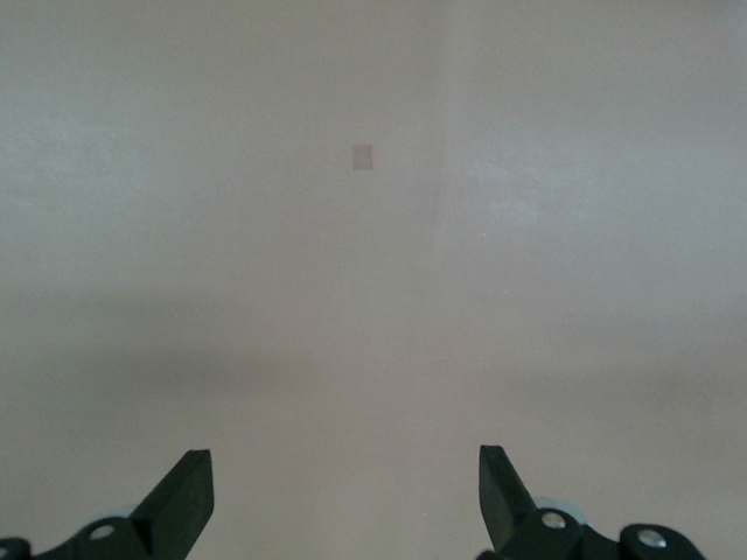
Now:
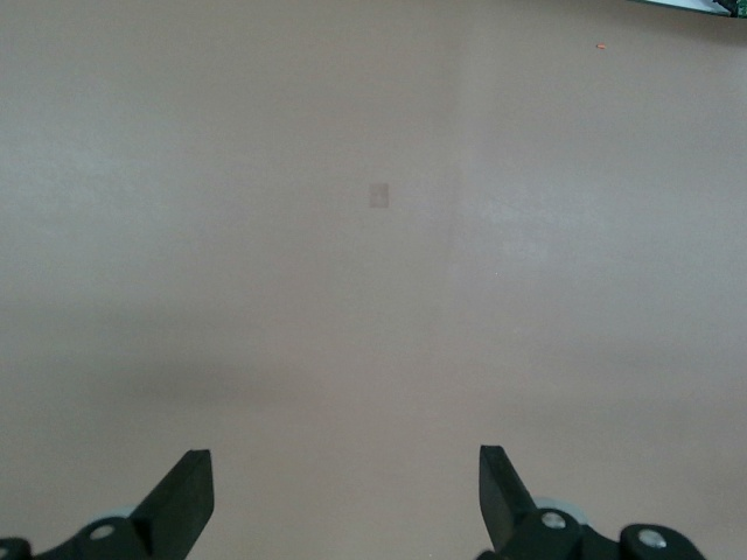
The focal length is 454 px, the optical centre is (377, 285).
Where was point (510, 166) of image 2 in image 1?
[497, 122]
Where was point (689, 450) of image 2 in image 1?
[679, 407]
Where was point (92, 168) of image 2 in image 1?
[67, 136]
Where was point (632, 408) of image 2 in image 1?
[623, 367]
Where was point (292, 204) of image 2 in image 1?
[274, 168]
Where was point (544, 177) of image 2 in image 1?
[532, 134]
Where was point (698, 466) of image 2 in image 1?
[688, 421]
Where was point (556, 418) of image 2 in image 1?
[547, 378]
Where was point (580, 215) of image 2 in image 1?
[570, 172]
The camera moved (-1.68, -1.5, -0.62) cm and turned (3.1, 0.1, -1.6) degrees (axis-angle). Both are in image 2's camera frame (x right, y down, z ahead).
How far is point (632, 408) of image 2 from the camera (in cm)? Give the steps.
In image 1: (623, 367)
Lens distortion: small
Without the rotation = (623, 367) rotated by (-3.1, -0.1, 1.6) degrees = (622, 399)
Parallax in x = 622 - 632 = -10 px
Pixels from centre = 622 - 377 = 245 px
Depth = (focal length * move right - pixels from centre * move ahead) / parallax = (454 * (-1.68) - 245 * (-0.62)) / (-10) = (-762.72 - (-151.9)) / (-10) = -610.82 / (-10) = 61.1 cm
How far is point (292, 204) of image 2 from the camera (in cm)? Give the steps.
In image 1: (274, 168)
Lens distortion: small
Without the rotation = (274, 168) rotated by (-3.1, -0.1, 1.6) degrees = (277, 191)
Parallax in x = 277 - 292 = -15 px
Pixels from centre = 277 - 377 = -100 px
Depth = (focal length * move right - pixels from centre * move ahead) / parallax = (454 * (-1.68) - (-100) * (-0.62)) / (-15) = (-762.72 - 62) / (-15) = -824.72 / (-15) = 55.0 cm
